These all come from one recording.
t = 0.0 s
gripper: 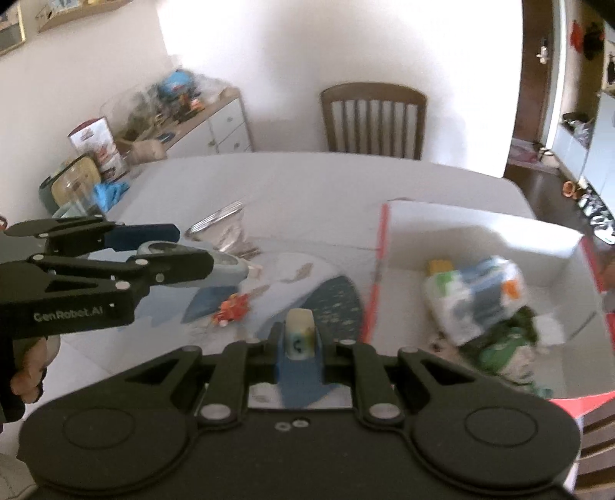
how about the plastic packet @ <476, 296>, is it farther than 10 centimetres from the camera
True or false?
True

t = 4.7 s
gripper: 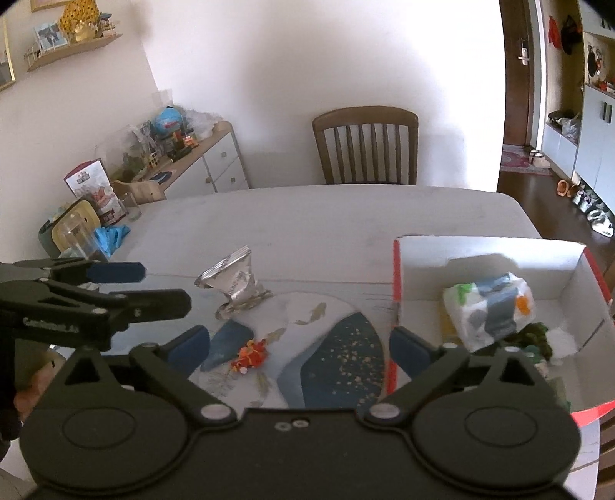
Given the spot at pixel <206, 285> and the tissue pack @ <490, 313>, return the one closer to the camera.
The tissue pack @ <490, 313>

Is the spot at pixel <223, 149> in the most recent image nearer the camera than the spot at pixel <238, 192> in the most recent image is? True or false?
False

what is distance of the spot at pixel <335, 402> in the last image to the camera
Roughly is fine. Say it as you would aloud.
Twenty-nine centimetres

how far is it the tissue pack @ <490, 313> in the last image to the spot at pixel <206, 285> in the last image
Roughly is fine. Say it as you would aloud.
Thirty-seven centimetres

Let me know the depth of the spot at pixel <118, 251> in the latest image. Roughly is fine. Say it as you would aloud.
Sixty-five centimetres

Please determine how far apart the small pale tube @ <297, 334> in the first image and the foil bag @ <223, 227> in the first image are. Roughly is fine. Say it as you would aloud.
Thirty-one centimetres

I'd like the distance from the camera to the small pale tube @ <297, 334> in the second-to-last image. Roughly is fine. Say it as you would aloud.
Twelve centimetres

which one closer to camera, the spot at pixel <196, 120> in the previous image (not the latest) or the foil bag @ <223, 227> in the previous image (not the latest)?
The foil bag @ <223, 227> in the previous image (not the latest)

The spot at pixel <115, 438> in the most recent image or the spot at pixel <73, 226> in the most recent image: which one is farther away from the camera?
The spot at pixel <73, 226> in the most recent image

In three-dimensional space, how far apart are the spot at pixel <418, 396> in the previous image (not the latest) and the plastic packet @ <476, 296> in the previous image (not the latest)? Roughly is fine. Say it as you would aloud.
Twenty-two centimetres

